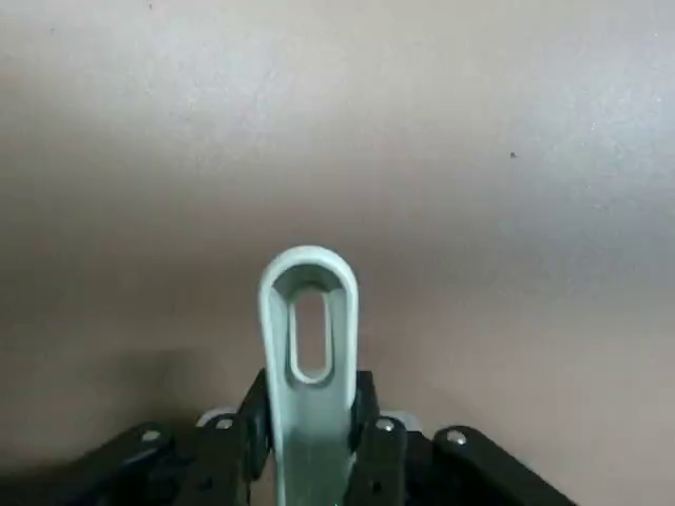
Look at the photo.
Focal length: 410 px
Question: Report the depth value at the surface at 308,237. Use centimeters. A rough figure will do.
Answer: About 23 centimeters.

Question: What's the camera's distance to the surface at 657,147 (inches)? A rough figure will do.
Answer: Approximately 10 inches.

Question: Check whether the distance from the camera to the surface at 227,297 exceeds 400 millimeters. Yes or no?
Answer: No.

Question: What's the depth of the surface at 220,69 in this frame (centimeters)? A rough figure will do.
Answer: 24 centimeters or so.

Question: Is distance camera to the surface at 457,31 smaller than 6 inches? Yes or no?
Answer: No.

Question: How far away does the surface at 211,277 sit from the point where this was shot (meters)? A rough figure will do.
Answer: Estimated at 0.23 meters.

